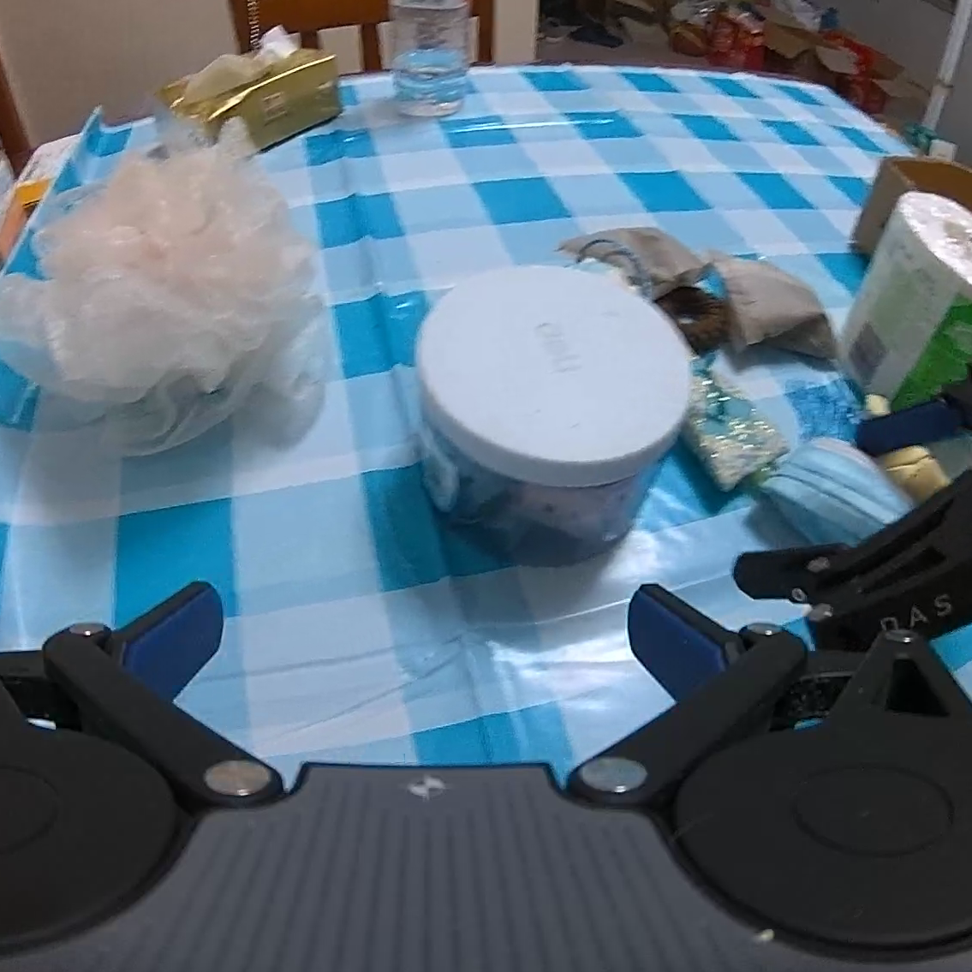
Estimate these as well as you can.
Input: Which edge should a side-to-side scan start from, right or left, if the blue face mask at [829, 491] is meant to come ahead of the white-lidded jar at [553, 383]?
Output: right
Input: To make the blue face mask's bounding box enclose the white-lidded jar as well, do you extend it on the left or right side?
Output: left
